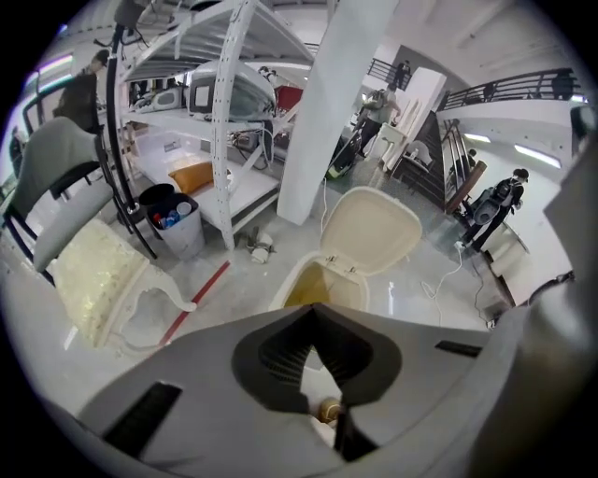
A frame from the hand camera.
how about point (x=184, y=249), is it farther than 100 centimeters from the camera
no
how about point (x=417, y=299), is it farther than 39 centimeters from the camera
yes
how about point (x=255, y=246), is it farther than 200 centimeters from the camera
no
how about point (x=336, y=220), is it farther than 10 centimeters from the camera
yes
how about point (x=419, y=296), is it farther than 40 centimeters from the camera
yes
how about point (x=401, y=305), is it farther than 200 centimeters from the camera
no
